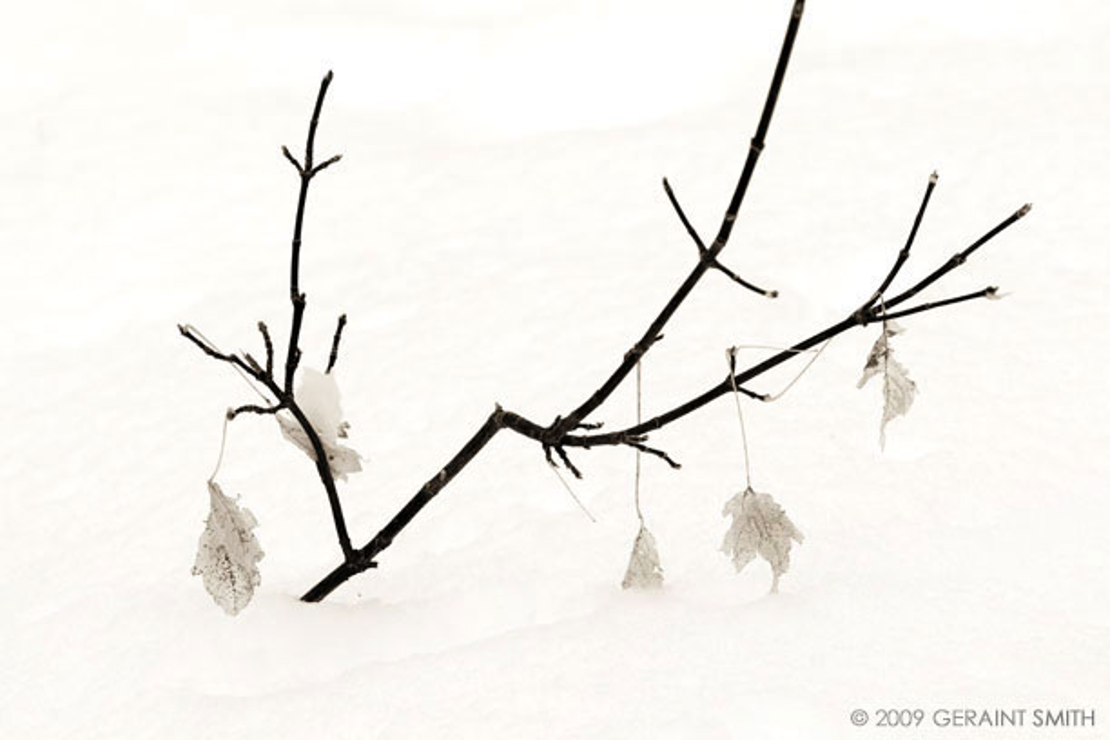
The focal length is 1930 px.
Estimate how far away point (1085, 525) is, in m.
1.086
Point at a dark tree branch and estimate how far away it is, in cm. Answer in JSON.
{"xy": [296, 243], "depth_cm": 98.2}
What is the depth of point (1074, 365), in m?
1.244
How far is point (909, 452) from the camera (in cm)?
117.2
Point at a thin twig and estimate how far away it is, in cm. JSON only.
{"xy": [958, 258], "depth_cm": 95.6}
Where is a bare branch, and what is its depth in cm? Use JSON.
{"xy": [904, 249], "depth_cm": 96.2}
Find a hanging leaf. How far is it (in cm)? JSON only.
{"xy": [229, 552], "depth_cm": 102.0}
